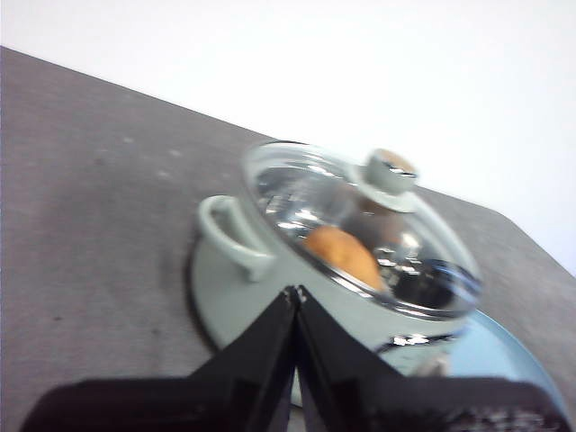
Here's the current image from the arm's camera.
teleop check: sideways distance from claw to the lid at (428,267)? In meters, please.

0.139 right

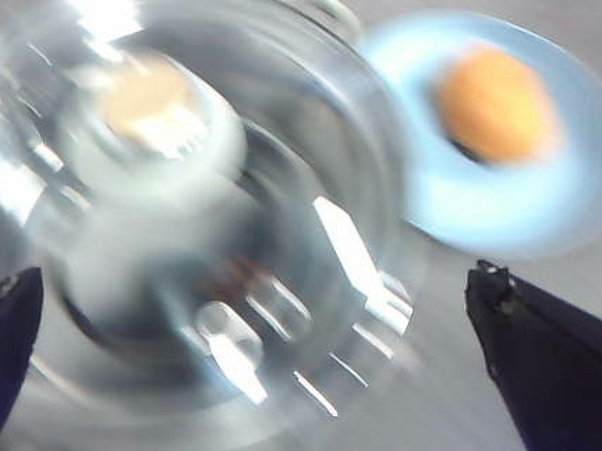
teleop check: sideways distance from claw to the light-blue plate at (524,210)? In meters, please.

0.185 right

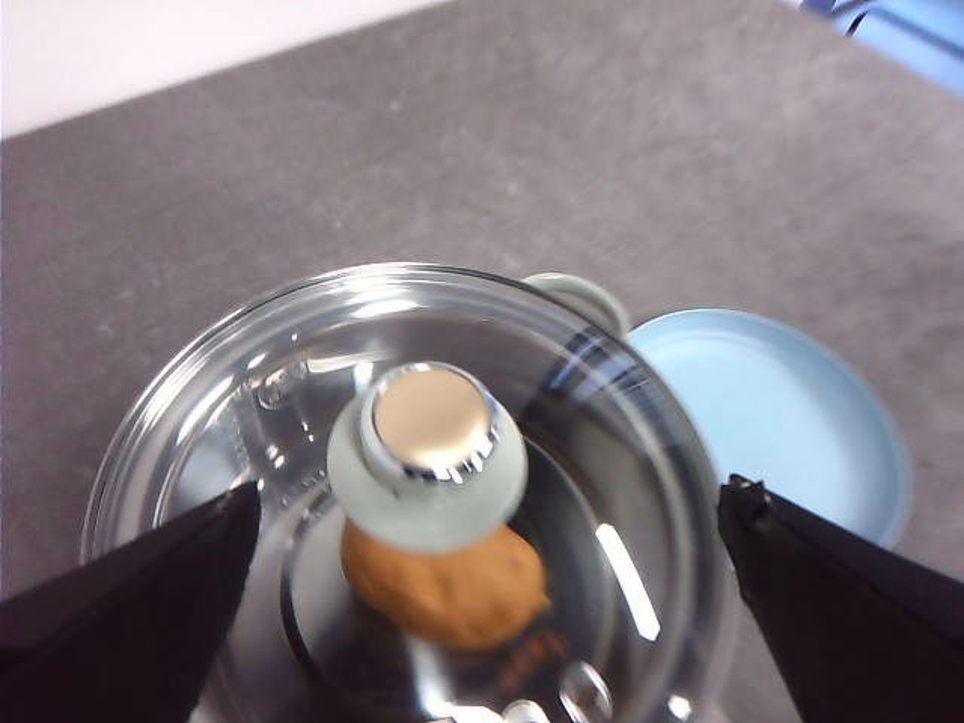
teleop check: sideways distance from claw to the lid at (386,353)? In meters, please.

0.055 left

